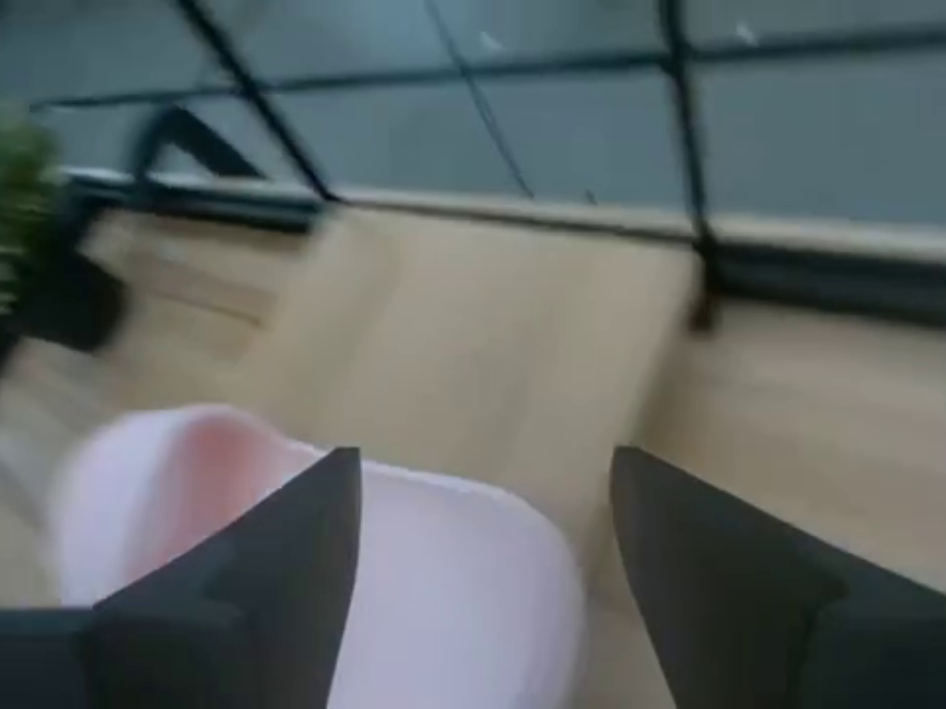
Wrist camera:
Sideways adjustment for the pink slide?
0.2 cm to the left

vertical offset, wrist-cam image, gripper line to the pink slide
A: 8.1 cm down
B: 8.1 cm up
A: 8.1 cm down

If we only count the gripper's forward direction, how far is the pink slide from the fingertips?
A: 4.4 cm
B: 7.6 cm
A: 4.4 cm

